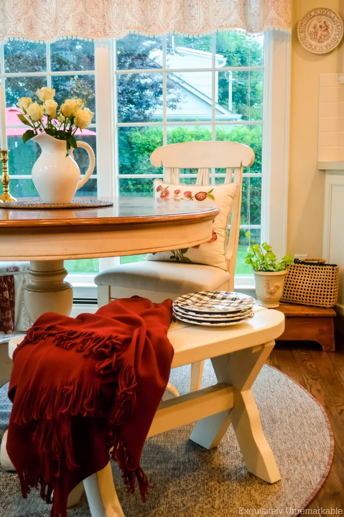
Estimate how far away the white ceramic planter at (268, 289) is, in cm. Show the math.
Opposite edges: (270, 272), (270, 308)
Real size ≈ 20.8 cm
Size in the image = 308 − 272 = 36 px
Focal length ≈ 500 px
Depth = focal length × real size / size in the image = 500 × 20.8 / 36 = 288.9 cm
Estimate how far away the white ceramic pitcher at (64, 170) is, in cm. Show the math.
Opposite edges: (48, 134), (48, 203)
Real size ≈ 23.8 cm
Size in the image = 203 − 134 = 69 px
Depth = focal length × real size / size in the image = 500 × 23.8 / 69 = 172.5 cm
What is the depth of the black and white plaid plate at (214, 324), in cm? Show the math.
Opposite edges: (175, 318), (253, 316)
Real size ≈ 21.9 cm
Size in the image = √((253 − 175)² + (318 − 316)²) = 78 px
Depth = focal length × real size / size in the image = 500 × 21.9 / 78 = 140.4 cm
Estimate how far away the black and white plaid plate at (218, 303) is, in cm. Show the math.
Opposite edges: (172, 303), (254, 301)
Real size ≈ 24.8 cm
Size in the image = √((254 − 172)² + (303 − 301)²) = 82 px
Depth = focal length × real size / size in the image = 500 × 24.8 / 82 = 151.2 cm
